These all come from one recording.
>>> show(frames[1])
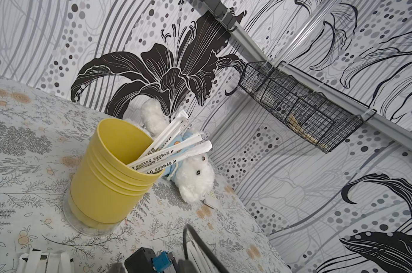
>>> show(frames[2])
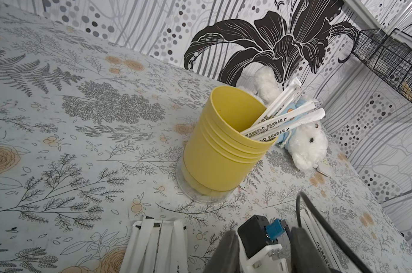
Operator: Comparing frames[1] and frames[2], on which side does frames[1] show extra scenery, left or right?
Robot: right
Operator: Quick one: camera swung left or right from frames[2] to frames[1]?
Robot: right
